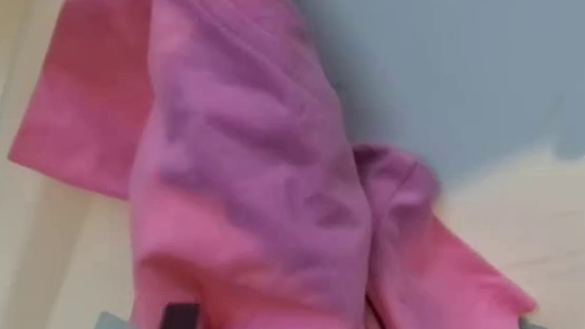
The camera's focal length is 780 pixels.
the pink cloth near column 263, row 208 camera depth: 21 cm.
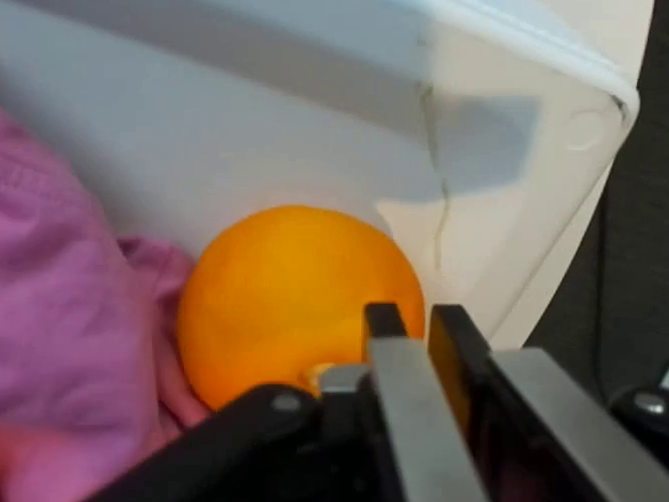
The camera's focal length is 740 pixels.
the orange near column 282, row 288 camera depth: 22 cm.
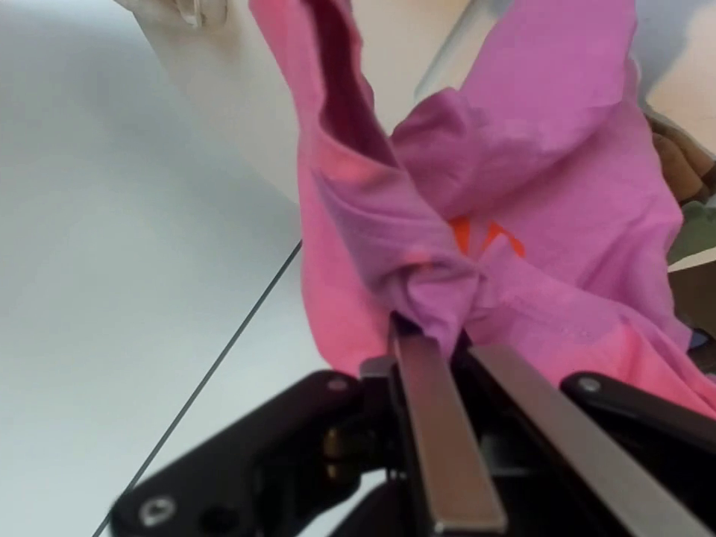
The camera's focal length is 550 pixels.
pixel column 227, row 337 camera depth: 127 cm.
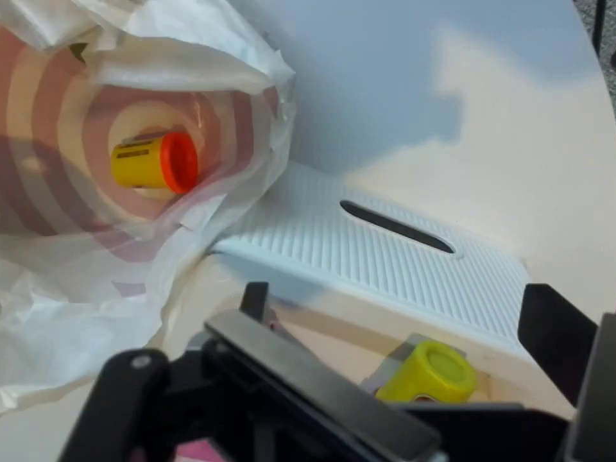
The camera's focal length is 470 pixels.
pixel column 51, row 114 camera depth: 41 cm.
